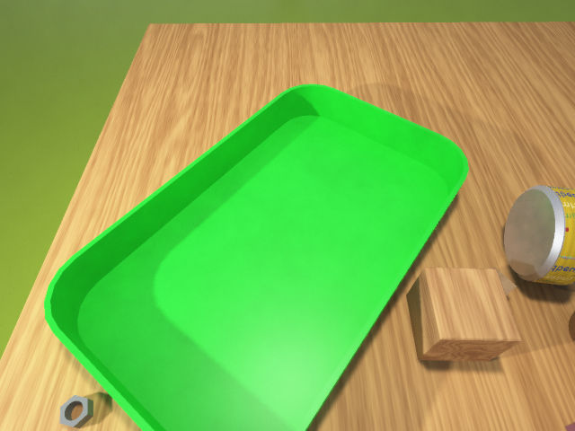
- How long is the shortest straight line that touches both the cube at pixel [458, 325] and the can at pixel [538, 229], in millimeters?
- 42 mm.
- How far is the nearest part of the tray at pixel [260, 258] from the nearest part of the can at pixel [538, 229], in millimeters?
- 49 mm.
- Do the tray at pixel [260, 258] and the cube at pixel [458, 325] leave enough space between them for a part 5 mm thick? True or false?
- True.
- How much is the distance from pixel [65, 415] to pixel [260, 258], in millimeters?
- 192 mm.
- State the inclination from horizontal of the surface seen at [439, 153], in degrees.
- 90 degrees.
